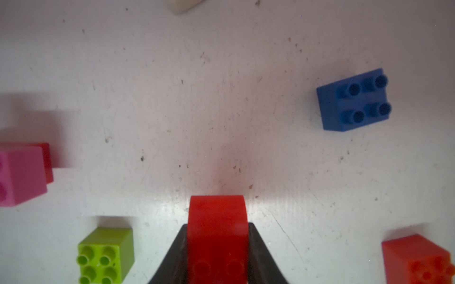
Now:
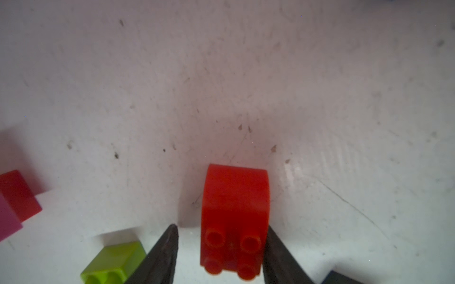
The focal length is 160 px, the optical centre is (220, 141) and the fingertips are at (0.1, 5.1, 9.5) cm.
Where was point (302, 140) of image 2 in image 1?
[268, 186]
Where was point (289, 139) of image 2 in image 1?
[261, 184]
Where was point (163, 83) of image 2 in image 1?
[195, 125]
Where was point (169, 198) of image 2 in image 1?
[170, 200]
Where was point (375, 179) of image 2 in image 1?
[302, 221]
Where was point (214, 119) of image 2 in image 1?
[220, 157]
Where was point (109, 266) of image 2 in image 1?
[105, 242]
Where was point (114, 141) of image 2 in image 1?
[145, 148]
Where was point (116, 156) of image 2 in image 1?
[142, 159]
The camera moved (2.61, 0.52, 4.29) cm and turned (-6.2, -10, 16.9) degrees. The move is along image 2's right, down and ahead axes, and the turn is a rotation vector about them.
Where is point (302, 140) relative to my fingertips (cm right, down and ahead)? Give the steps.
In image 1: (268, 186)
Lens distortion: small, but non-square pixels can throw off triangulation
Depth by eye ≈ 8.1 cm
Right of the camera = (x - centre x) · depth / focal length = (302 - 220) · 8.1 / 160 = 4.2 cm
Down from the camera = (y - centre y) · depth / focal length = (140 - 141) · 8.1 / 160 = -0.1 cm
From the fingertips = (right, down, depth) - fingertips = (4.2, -0.1, 8.1) - (0.1, 5.1, 9.5) = (4.1, -5.2, -1.4) cm
Between the fingers? no
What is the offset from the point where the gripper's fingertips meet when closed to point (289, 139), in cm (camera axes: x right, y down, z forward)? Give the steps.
In image 1: (261, 184)
Lens distortion: small, but non-square pixels can throw off triangulation
Depth by eye ≈ 8.2 cm
Right of the camera = (x - centre x) · depth / focal length = (289 - 220) · 8.2 / 160 = 3.5 cm
Down from the camera = (y - centre y) · depth / focal length = (139 - 141) · 8.2 / 160 = -0.1 cm
From the fingertips = (right, down, depth) - fingertips = (3.5, -0.1, 8.2) - (0.1, 5.1, 9.5) = (3.4, -5.2, -1.3) cm
Between the fingers? no
